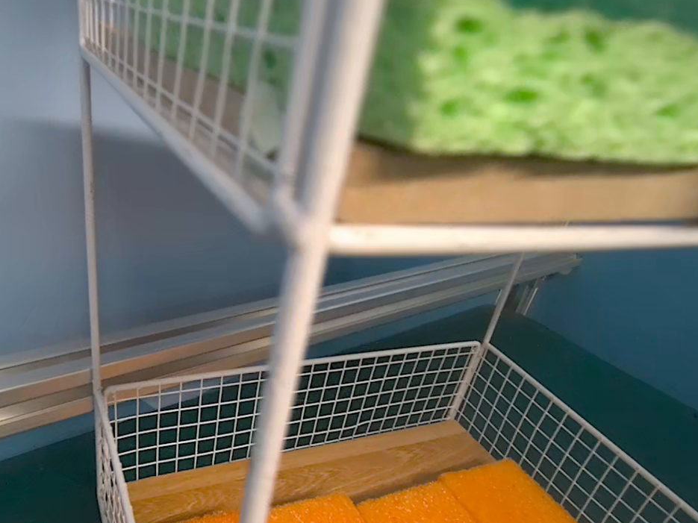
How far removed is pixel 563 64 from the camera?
7.6 cm

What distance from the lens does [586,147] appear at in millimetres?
82

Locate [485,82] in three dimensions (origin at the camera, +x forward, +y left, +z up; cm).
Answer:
(7.0, -1.6, 2.0)

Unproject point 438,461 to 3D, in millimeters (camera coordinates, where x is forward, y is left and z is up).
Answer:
(373, -65, -141)

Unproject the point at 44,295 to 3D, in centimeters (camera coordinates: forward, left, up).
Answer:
(28.2, 18.7, -1.9)

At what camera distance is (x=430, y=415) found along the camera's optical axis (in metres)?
0.420

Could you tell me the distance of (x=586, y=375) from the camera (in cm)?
54.9

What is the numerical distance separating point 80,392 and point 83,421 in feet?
0.114

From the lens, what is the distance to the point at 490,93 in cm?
7.1

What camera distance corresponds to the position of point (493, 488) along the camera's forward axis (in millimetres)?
336

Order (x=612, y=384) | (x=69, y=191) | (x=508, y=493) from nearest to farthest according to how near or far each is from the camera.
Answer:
(x=69, y=191), (x=508, y=493), (x=612, y=384)

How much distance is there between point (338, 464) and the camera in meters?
0.343

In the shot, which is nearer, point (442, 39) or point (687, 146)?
point (442, 39)

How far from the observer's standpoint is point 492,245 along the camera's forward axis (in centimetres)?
7.9

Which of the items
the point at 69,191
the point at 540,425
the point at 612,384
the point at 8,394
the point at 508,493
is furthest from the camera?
the point at 612,384

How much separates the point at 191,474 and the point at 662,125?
291mm

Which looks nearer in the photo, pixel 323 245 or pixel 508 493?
pixel 323 245

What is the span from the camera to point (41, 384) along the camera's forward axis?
25.7 centimetres

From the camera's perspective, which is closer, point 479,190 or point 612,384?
point 479,190

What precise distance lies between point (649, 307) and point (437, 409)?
0.319m

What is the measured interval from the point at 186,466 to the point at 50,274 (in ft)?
0.481

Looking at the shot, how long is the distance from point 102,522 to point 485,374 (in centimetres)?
36.1

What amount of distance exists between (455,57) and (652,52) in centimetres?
3.2
